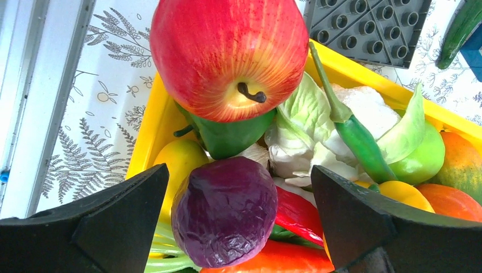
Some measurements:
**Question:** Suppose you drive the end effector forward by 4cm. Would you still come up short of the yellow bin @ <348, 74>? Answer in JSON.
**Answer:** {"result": true}

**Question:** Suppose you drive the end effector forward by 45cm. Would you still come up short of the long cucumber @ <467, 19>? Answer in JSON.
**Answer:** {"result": false}

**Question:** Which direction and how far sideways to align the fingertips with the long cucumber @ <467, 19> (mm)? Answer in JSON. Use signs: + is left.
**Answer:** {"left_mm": -247}

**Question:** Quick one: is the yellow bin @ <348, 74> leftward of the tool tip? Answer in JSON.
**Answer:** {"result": false}

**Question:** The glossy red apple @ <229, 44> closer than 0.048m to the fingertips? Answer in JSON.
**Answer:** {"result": false}

